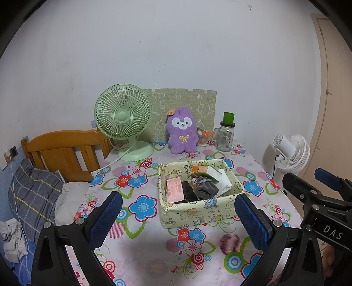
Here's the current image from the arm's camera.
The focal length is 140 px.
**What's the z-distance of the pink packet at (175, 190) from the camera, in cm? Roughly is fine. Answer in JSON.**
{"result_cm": 34}

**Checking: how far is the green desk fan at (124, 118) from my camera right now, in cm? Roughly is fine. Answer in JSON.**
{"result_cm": 43}

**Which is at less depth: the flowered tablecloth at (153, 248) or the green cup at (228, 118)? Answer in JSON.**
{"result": "flowered tablecloth"}

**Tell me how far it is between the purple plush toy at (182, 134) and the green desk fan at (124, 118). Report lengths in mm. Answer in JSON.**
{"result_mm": 269}

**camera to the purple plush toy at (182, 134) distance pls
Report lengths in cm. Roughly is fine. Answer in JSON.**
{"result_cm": 60}

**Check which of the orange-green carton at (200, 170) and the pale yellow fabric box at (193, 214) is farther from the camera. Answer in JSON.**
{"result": "orange-green carton"}

